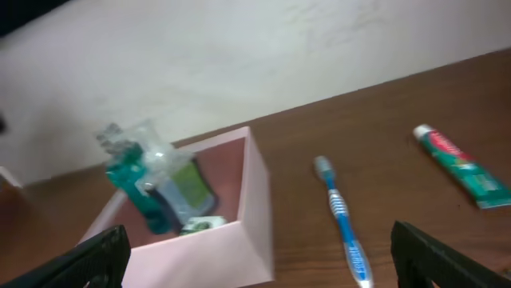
(1) Is the blue toothbrush beyond where the jaws end up after a 8cm advance along their pointing direction? Yes or no?
Solution: Yes
(2) For the blue toothbrush, what's the left/right correction for the gripper?
Solution: Right: 9.8cm
(3) camera view, up or down, to get the fingers pointed at the blue toothbrush
Solution: Down
